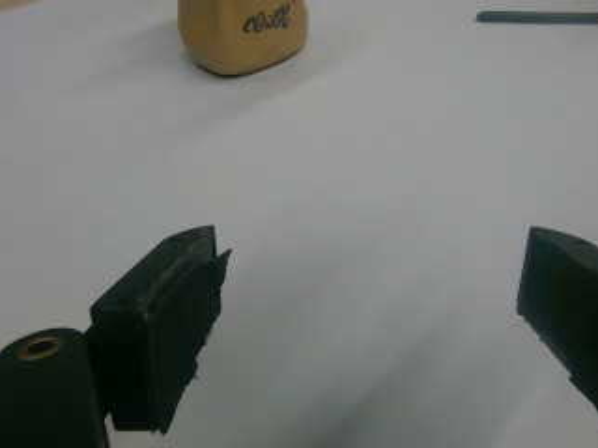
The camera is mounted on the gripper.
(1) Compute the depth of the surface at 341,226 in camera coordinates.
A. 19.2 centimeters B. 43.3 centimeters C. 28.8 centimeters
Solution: A. 19.2 centimeters
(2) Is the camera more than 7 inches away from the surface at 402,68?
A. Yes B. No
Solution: A. Yes
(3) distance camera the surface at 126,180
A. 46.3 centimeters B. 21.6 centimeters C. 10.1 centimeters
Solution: B. 21.6 centimeters
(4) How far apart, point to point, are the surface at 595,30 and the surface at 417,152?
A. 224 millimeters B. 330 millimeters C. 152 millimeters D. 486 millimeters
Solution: A. 224 millimeters
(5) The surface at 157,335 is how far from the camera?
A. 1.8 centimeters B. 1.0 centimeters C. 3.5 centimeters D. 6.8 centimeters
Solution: D. 6.8 centimeters
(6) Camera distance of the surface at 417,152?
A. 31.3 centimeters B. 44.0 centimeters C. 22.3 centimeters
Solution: C. 22.3 centimeters
